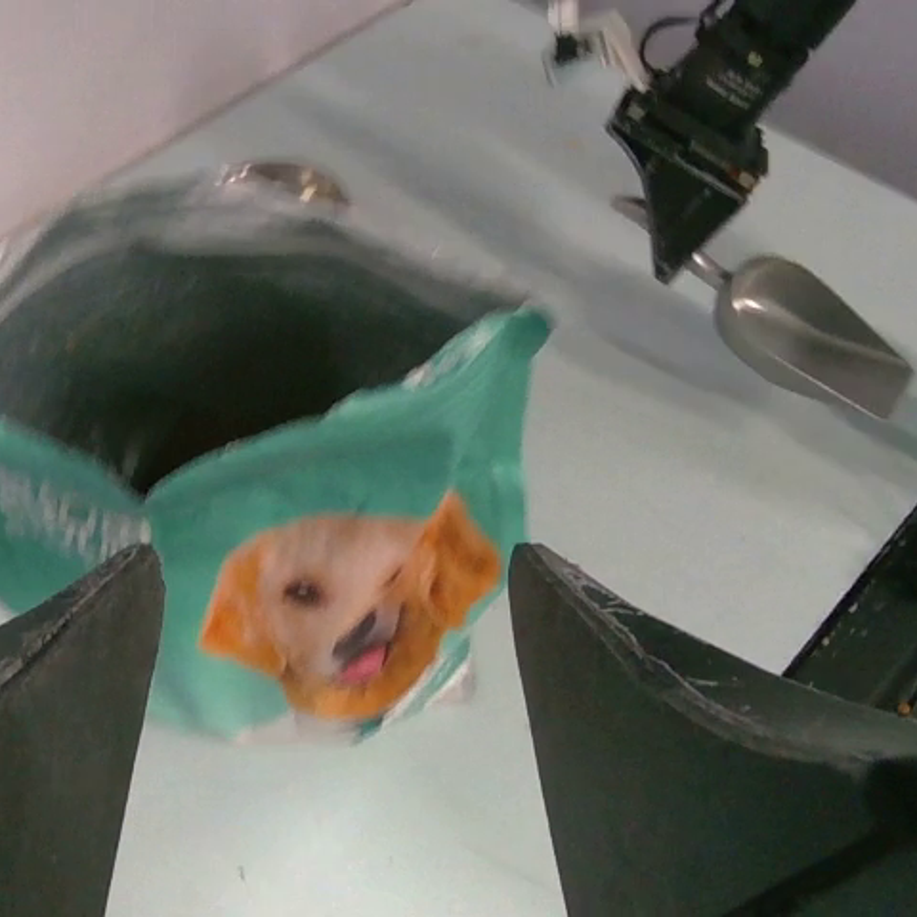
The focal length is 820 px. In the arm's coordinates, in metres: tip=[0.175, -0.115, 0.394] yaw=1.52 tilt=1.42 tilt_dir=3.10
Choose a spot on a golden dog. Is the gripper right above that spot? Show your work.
Golden dog: pixel (346, 591)
Spot straight below the gripper: (361, 826)
Error right in the picture ≈ 0.001 m
Error up in the picture ≈ 0.044 m
Picture right, in the arm's axes = (cos(yaw), sin(yaw)) = (cos(1.52), sin(1.52)) = (0.051, 0.999)
Picture up, in the arm's axes = (-sin(yaw), cos(yaw)) = (-0.999, 0.051)
Move = error right × picture right + error up × picture up = 0.001 × (0.051, 0.999) + 0.044 × (-0.999, 0.051) = (-0.044, 0.003) m
Goal = tip + move = (0.175, -0.115) + (-0.044, 0.003) = (0.131, -0.112) m
Length of the move = √((-0.044)² + 0.003²) = 0.044 m
Lined up (within 0.02 m)? 0.044 ≥ 0.02, so no
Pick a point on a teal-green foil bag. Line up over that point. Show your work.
Teal-green foil bag: pixel (199, 377)
Spot straight below the gripper: (361, 826)
Error right in the picture ≈ -0.059 m
Error up in the picture ≈ 0.141 m
Picture right, in the arm's axes = (cos(yaw), sin(yaw)) = (cos(1.52), sin(1.52)) = (0.051, 0.999)
Picture up, in the arm's axes = (-sin(yaw), cos(yaw)) = (-0.999, 0.051)
Move = error right × picture right + error up × picture up = -0.059 × (0.051, 0.999) + 0.141 × (-0.999, 0.051) = (-0.144, -0.052) m
Goal = tip + move = (0.175, -0.115) + (-0.144, -0.052) = (0.031, -0.167) m
Length of the move = √((-0.144)² + (-0.052)²) = 0.153 m
Already lined up (within 0.02 m)? 0.153 ≥ 0.02, so no
